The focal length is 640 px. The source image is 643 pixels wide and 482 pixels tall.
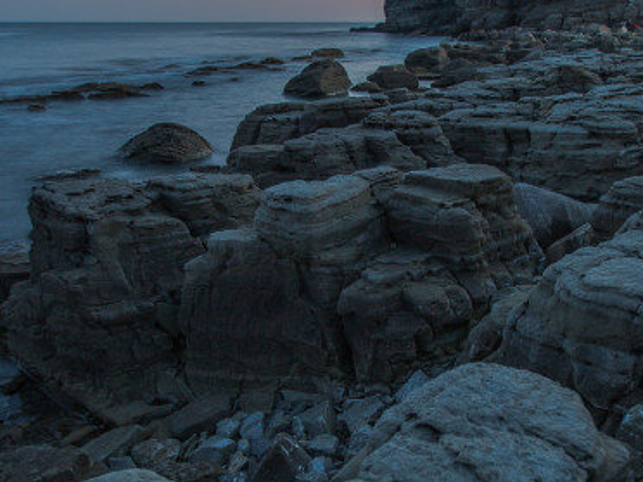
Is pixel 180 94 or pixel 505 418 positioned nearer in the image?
pixel 505 418

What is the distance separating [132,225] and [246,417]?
157 inches

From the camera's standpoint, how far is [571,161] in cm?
1310

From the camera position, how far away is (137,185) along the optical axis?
11745mm

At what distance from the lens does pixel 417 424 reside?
4276mm

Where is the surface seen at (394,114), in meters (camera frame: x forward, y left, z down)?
(16.92, -2.02, -3.24)

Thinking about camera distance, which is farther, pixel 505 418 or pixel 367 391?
pixel 367 391

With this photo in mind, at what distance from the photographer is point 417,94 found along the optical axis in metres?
24.1

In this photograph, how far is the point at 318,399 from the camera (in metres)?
8.38

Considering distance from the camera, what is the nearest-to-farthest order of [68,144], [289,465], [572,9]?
[289,465], [68,144], [572,9]

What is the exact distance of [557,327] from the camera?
601 centimetres

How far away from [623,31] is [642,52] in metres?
18.7

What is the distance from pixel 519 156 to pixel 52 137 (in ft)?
91.5

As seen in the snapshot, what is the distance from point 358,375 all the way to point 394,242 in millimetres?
2099

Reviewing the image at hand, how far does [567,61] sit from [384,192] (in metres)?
17.5

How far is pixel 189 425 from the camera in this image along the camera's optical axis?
8625mm

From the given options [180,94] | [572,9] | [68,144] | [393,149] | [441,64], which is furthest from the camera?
[572,9]

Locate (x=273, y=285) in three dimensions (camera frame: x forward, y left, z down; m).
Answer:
(8.98, 0.60, 0.65)

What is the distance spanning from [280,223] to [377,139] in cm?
688

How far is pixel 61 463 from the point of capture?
24.5 feet

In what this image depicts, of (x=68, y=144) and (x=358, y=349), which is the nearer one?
(x=358, y=349)

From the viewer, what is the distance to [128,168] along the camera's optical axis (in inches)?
1110

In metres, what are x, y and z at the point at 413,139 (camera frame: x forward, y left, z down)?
(15.56, -2.32, -2.42)
